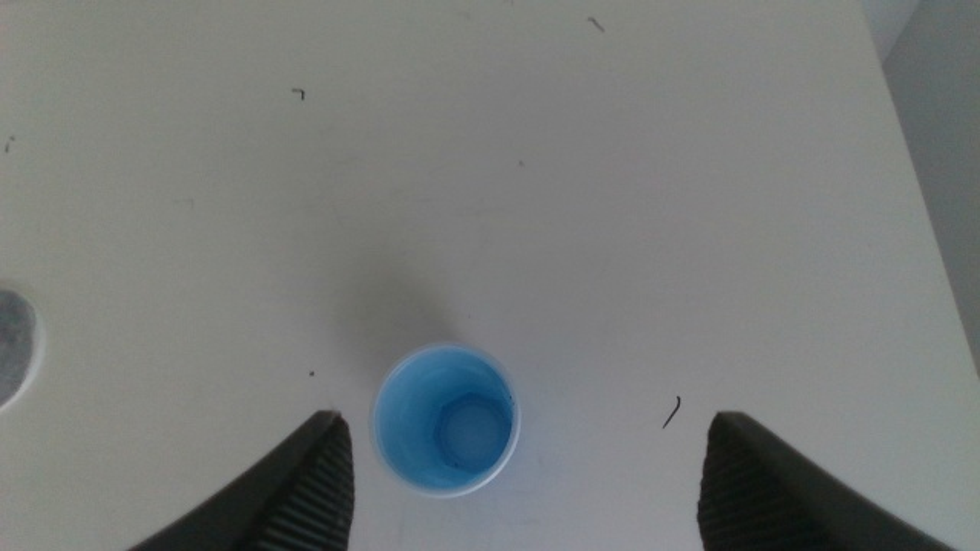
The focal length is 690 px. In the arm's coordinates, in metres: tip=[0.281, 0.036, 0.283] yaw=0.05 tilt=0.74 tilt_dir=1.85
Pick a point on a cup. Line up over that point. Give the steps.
Cup: pixel (446, 421)
Going straight down, the gripper lands at: (605, 515)
Offset right in the image ≈ -0.086 m
Offset up in the image ≈ 0.048 m
Image right, in the arm's axes = (cos(yaw), sin(yaw)) = (cos(0.05), sin(0.05)) = (0.999, 0.050)
Image up, in the arm's axes = (-sin(yaw), cos(yaw)) = (-0.050, 0.999)
Move = offset right × image right + offset up × image up = -0.086 × (0.999, 0.050) + 0.048 × (-0.050, 0.999) = (-0.088, 0.044) m
New position = tip + move = (0.281, 0.036) + (-0.088, 0.044) = (0.193, 0.080) m
Distance to move = √((-0.088)² + 0.044²) = 0.098 m
Lined up to begin with (within 0.02 m)? 0.098 ≥ 0.02, so no
